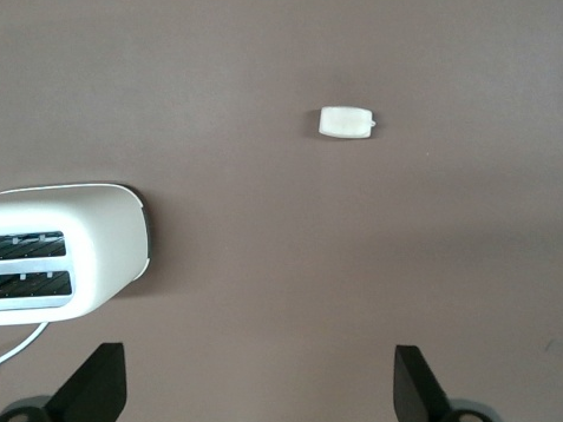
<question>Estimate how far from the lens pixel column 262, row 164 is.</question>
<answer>Roughly 23.5 inches.</answer>
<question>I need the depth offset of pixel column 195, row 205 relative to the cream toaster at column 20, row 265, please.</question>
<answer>Pixel column 195, row 205 is farther by 4.8 inches.</answer>
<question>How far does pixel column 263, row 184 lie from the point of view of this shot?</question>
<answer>23.7 inches from the camera.</answer>
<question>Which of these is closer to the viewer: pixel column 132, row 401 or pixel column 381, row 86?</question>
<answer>Pixel column 381, row 86 is closest.</answer>
